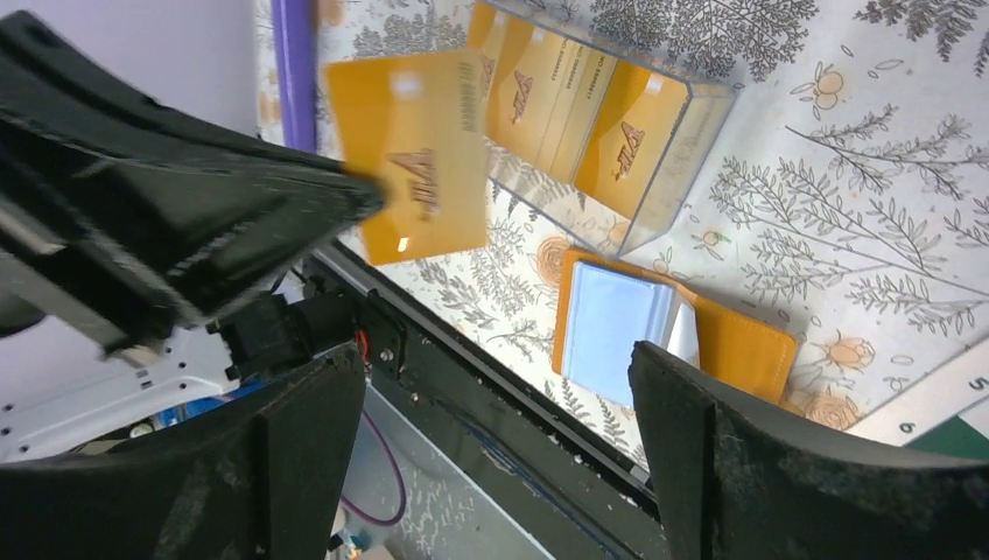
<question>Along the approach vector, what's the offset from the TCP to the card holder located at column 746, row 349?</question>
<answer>about 6.5 cm</answer>
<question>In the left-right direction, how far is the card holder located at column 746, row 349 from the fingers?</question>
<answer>13.4 cm to the right</answer>
